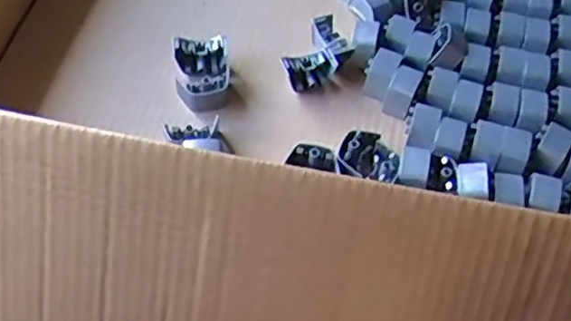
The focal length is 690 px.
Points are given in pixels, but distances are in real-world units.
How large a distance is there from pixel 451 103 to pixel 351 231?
0.158 metres

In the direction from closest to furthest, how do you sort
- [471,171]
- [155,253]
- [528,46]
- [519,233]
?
[519,233], [155,253], [471,171], [528,46]

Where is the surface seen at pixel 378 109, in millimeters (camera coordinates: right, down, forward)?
(68, -37, 504)

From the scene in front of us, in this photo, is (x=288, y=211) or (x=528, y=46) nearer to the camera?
(x=288, y=211)

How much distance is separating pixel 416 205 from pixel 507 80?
190mm

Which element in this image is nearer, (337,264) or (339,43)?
(337,264)

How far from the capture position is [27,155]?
378 millimetres

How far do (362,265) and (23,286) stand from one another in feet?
0.663

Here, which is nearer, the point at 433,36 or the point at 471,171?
the point at 471,171

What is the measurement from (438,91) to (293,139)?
4.27 inches

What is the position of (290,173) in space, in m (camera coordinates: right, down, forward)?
(0.002, 0.007, 0.359)

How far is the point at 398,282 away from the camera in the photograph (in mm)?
368

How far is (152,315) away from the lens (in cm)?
40.2

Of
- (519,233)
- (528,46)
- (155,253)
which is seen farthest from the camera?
(528,46)

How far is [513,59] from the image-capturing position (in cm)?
50.5

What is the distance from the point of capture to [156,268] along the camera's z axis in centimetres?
39.2

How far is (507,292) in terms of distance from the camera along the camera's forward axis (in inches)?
14.28

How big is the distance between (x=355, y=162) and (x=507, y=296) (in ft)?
0.451

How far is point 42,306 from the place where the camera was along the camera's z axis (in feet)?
1.352

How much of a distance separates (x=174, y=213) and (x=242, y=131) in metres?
0.123

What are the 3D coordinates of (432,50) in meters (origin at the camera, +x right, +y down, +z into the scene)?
(0.106, -0.079, 0.502)

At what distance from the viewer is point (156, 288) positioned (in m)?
0.396

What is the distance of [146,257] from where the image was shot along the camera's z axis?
0.390m
